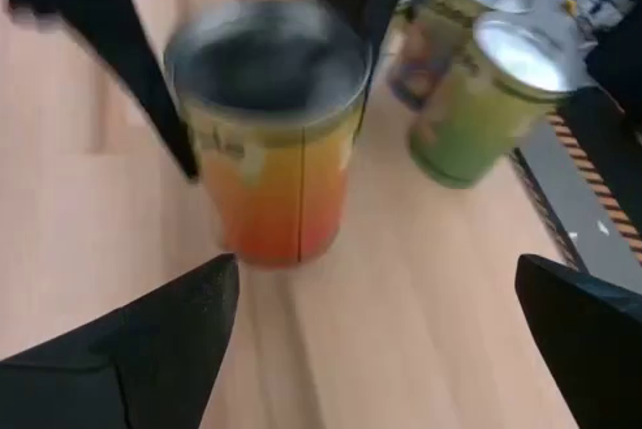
the orange-labelled can at (272, 142) left-right relation to gripper: Left
jaw tips to the orange-labelled can at (272, 142) forward along the approach axis: 4 cm
